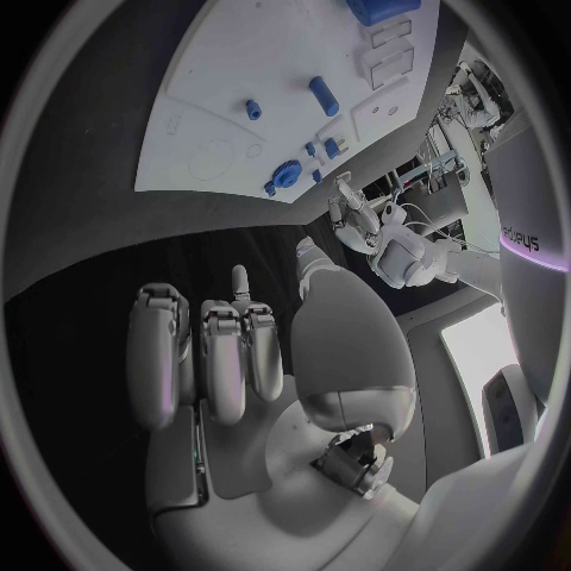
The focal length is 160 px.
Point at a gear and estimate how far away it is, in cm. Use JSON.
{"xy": [284, 175], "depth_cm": 27.2}
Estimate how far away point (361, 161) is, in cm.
37.5
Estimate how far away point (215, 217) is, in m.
0.31
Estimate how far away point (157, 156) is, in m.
0.12
